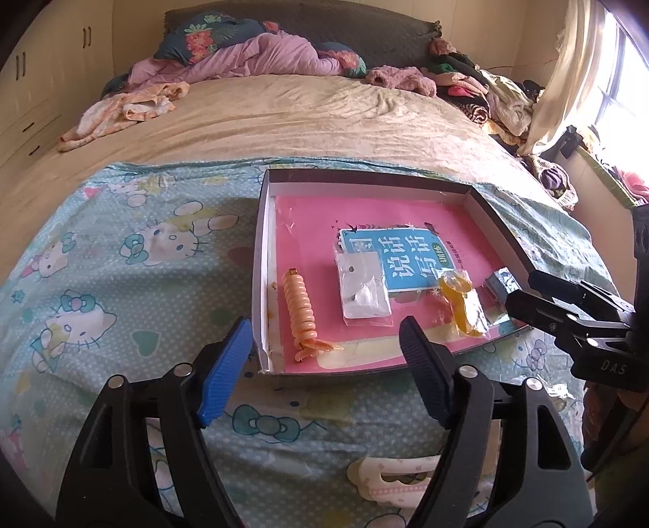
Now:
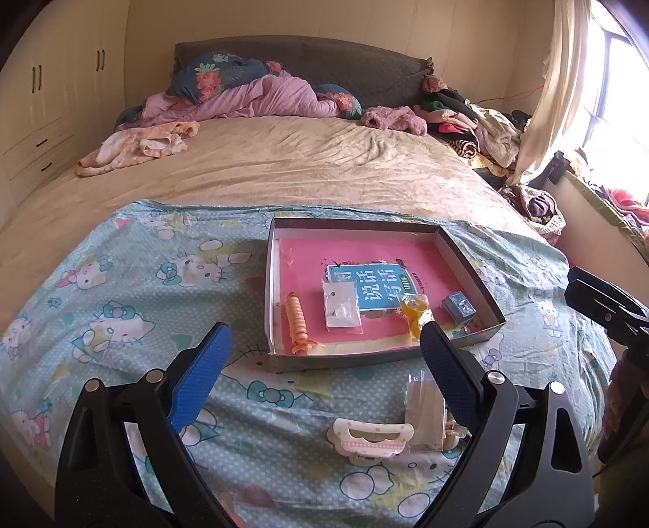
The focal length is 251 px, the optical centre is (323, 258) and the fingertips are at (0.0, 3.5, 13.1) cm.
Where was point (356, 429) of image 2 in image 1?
[391, 472]
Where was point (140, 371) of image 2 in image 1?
[93, 387]
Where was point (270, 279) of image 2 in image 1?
[263, 249]
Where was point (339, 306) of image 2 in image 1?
[361, 288]
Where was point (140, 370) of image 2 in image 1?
[93, 386]
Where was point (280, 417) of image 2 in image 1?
[281, 457]
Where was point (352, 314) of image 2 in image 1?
[379, 299]
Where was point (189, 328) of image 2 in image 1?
[155, 322]
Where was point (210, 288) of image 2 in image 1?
[181, 265]
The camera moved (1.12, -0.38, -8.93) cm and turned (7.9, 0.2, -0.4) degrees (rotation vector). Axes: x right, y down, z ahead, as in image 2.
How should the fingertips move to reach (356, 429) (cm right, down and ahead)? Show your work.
Same point in image 1: (391, 472)
Lens distortion: too large to triangulate
Estimated depth ≈ 17.9 cm
Right of the camera ≈ 2.8 cm
Down from the camera ≈ 14.8 cm
From the fingertips = (right, down, depth) − fingertips = (2.8, 14.8, 17.9) − (0.0, 3.5, 13.1) = (2.8, 11.3, 4.8) cm
Would the fingertips close on that exact spot? no
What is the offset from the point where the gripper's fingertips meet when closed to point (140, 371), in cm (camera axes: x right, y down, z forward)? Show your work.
Same point in image 1: (93, 387)
Lens distortion: too large to triangulate
Estimated depth ≈ 18.3 cm
Right of the camera ≈ -18.6 cm
Down from the camera ≈ 11.3 cm
From the fingertips = (right, down, depth) − fingertips = (-18.6, 11.3, 18.3) − (0.0, 3.5, 13.1) = (-18.6, 7.8, 5.2) cm
Would the fingertips close on that exact spot? no
